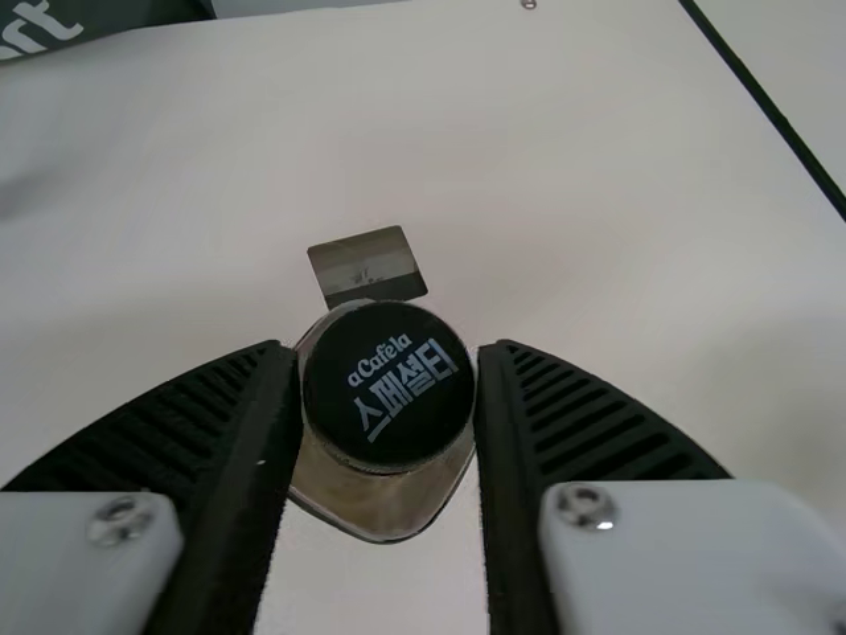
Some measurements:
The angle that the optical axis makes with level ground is 66 degrees.
